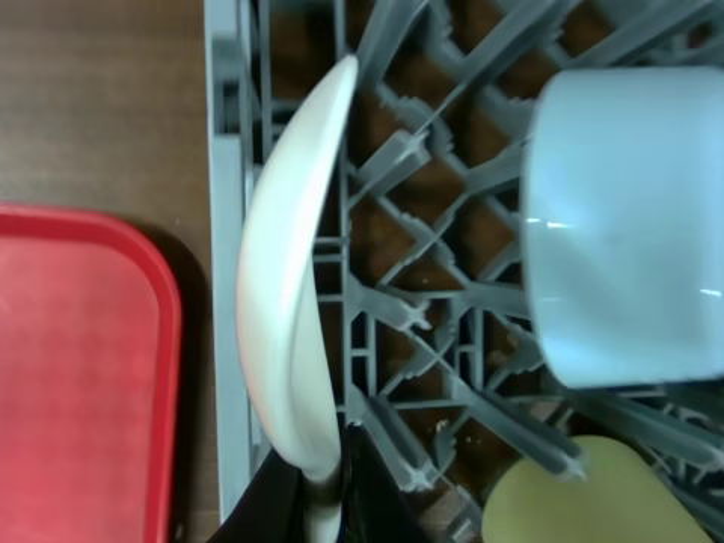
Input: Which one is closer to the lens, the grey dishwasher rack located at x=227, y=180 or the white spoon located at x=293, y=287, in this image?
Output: white spoon
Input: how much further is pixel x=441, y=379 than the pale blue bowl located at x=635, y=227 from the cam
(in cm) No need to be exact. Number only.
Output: 10
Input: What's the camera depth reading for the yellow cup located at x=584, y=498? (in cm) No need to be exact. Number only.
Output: 18
